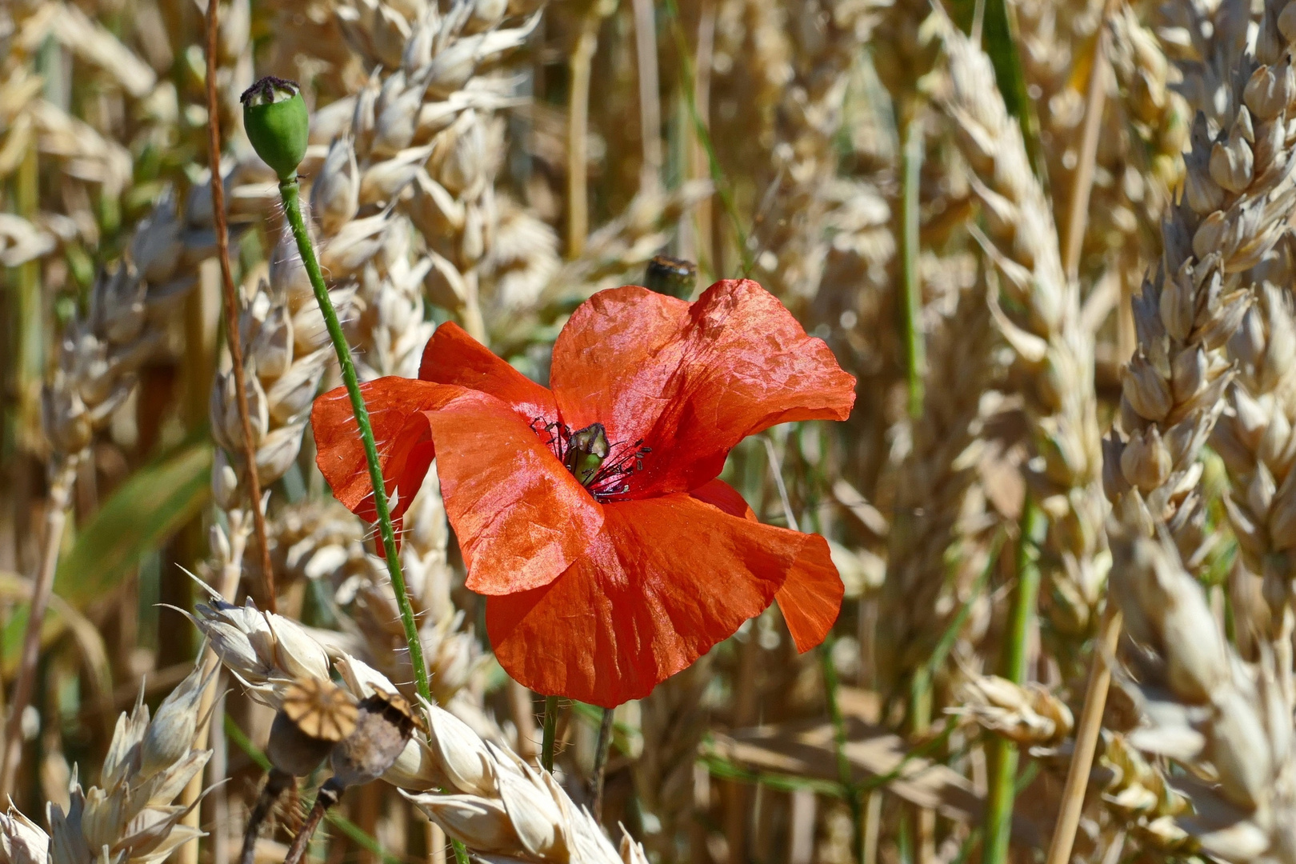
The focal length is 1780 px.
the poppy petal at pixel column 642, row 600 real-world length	4.5cm
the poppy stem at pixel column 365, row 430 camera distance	22.1cm
